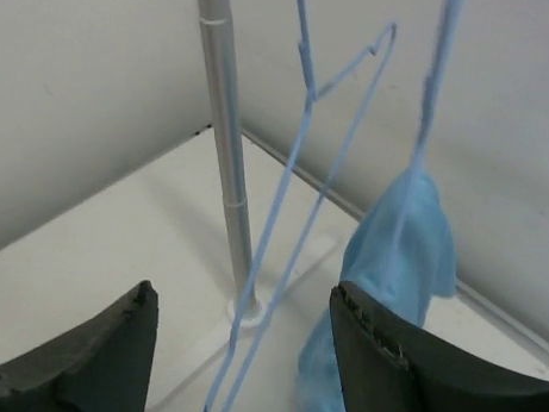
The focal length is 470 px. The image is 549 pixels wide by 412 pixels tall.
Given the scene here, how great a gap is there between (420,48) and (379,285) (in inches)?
13.61

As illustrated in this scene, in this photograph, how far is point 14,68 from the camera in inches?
27.44

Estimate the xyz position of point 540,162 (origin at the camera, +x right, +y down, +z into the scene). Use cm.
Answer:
(28.4, -4.6, 51.6)

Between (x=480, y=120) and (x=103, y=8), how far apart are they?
23.18 inches

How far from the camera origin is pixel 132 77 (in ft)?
2.780

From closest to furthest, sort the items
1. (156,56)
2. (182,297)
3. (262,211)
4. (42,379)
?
(42,379)
(182,297)
(262,211)
(156,56)

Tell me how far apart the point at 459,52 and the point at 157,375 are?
1.700ft

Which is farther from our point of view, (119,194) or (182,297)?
(119,194)

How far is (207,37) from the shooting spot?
0.293 m

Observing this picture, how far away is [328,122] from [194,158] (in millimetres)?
248

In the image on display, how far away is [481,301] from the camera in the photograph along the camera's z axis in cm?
65.7

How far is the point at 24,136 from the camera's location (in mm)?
765

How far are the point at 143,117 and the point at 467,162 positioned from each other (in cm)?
60.3

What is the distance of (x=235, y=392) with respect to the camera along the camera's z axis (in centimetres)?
55.3

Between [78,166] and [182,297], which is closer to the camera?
[182,297]

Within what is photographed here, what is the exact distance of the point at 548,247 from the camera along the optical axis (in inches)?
22.17

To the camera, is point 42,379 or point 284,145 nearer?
point 42,379

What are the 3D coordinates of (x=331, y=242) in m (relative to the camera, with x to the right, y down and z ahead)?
(0.082, 0.053, 0.688)

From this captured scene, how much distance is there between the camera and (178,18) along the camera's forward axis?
847mm

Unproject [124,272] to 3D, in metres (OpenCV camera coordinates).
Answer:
(-0.223, 0.098, 0.682)

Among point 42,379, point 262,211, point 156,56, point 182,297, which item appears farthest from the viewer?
point 156,56

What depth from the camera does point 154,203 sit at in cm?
76.9

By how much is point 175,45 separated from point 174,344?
1.821ft
